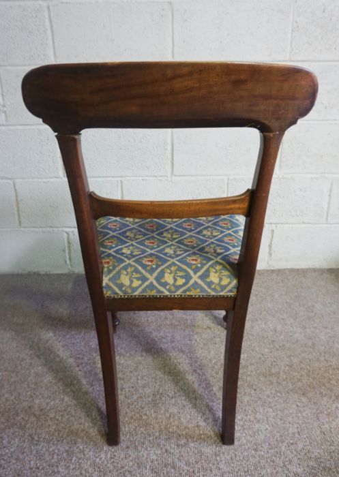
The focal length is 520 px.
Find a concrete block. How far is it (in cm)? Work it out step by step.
Pixel: (173, 189)
Edges: (123, 189), (224, 188)
Size in the image = sqrt((224 - 123)^2 + (189 - 188)^2) = 101 px
Physical size ≈ 42.5 cm
Distance = focal length * physical size / size in the image = 520 * 42.5 / 101 = 218.8 cm
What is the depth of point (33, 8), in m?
1.908
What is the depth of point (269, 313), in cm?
197.6
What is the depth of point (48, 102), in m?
0.971
